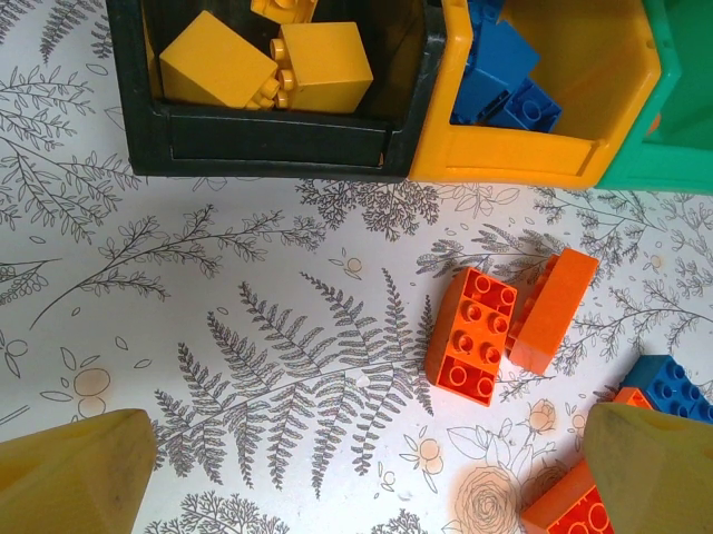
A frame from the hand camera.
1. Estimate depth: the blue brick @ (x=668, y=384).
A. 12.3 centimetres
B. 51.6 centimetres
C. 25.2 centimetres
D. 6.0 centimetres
C. 25.2 centimetres
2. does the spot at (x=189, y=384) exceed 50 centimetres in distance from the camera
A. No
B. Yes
A. No
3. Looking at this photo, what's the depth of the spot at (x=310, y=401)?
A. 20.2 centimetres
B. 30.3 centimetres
A. 20.2 centimetres
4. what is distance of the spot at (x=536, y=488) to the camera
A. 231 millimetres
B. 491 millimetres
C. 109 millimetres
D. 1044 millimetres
A. 231 millimetres
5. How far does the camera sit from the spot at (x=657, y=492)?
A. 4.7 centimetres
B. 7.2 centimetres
B. 7.2 centimetres
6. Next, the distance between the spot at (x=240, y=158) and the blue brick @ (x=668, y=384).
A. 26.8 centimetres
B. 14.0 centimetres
A. 26.8 centimetres
